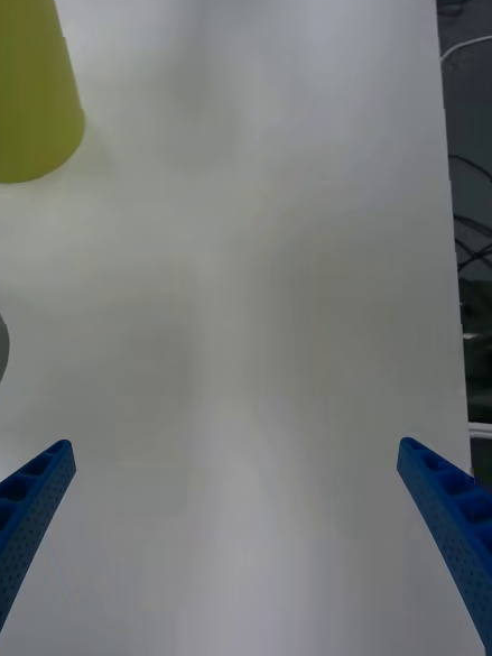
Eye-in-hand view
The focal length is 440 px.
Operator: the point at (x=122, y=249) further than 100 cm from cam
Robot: no
